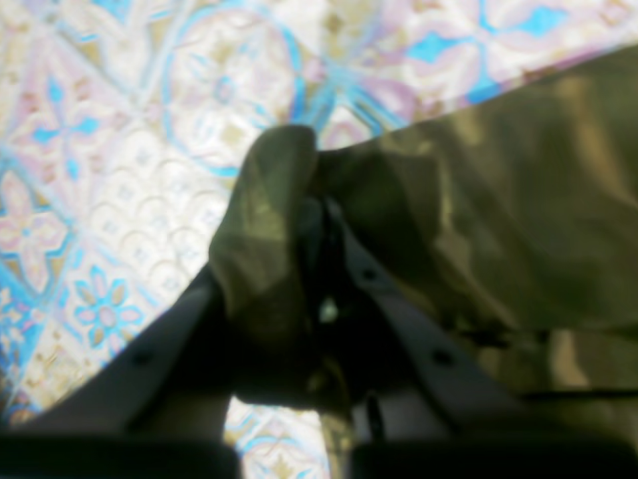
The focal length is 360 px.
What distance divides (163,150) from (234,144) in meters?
0.05

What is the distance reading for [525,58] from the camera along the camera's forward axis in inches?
5.87

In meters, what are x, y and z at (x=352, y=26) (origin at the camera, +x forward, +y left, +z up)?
(0.165, -0.015, 0.097)

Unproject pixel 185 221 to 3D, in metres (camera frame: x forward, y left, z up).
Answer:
(0.217, 0.082, 0.011)

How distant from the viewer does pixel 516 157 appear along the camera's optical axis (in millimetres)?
143

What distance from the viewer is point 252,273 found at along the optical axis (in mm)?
90

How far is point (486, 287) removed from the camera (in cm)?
15.6

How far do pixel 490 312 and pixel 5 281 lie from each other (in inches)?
13.87

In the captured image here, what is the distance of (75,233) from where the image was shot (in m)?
0.25

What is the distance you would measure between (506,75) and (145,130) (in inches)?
7.45

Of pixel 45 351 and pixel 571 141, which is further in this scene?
pixel 45 351

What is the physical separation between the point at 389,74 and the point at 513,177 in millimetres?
70

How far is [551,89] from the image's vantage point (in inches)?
5.41

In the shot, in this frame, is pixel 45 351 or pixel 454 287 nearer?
pixel 454 287

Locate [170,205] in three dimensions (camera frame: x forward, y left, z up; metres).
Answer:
(0.217, 0.091, 0.021)

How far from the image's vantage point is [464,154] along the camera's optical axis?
5.83 inches

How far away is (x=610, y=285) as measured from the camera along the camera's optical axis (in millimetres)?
143

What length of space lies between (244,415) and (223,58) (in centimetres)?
22.0

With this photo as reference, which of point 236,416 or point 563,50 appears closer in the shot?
point 563,50

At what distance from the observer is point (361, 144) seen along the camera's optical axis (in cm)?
16.8

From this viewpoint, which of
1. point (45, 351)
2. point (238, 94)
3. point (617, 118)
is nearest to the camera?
point (617, 118)

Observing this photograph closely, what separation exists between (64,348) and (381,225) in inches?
10.81

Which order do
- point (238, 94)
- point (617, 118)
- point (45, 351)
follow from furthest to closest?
point (45, 351), point (238, 94), point (617, 118)
